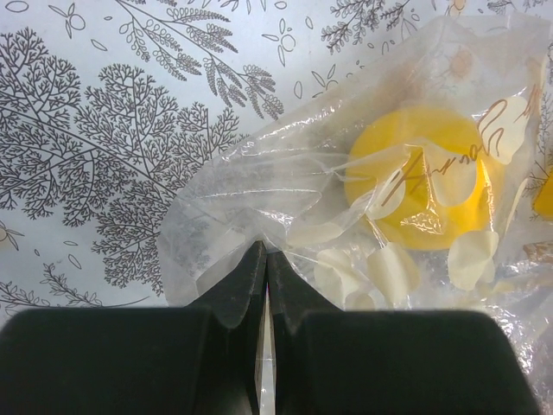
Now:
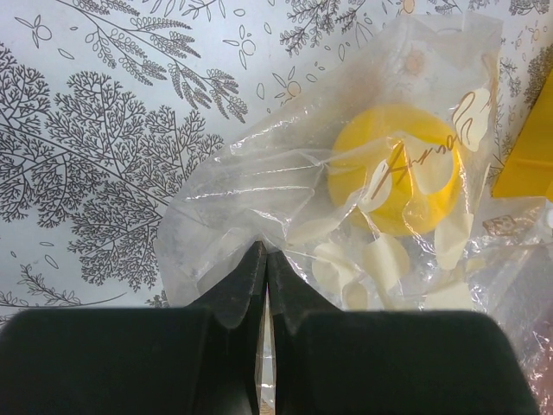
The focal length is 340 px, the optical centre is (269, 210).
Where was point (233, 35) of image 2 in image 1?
[273, 29]
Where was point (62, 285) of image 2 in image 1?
[85, 286]
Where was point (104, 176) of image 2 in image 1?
[132, 175]
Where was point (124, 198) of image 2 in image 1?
[152, 198]
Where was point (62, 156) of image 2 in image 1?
[90, 152]
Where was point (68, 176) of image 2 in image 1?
[95, 174]
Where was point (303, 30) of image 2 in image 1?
[346, 26]
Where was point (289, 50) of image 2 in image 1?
[330, 47]
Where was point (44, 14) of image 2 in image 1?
[78, 2]
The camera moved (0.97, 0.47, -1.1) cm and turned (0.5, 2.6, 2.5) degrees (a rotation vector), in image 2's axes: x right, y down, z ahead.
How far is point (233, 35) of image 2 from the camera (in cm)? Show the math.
Same point in image 1: (273, 29)
Lens distortion: small
Corrected for the turn = (273, 29) rotated by (-0.5, -2.6, -2.5) degrees = (250, 33)
Parallax in x = 250 - 233 = 17 px
Pixels from centre = 250 - 269 = -19 px
Depth = (focal length × move right - pixels from centre × move ahead) / parallax = (340 × 0.97 - (-19) × (-1.1)) / 17 = (329.8 - 20.9) / 17 = 308.9 / 17 = 18.2 cm
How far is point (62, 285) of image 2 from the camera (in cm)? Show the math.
Same point in image 1: (85, 286)
Lens distortion: small
Corrected for the turn = (85, 286) rotated by (-0.5, -2.6, -2.5) degrees = (68, 300)
Parallax in y = 300 - 285 = 15 px
Pixels from centre = 300 - 210 = 90 px
Depth = (focal length × move down - pixels from centre × move ahead) / parallax = (340 × 0.47 - 90 × (-1.1)) / 15 = (159.8 - (-99)) / 15 = 258.8 / 15 = 17.3 cm
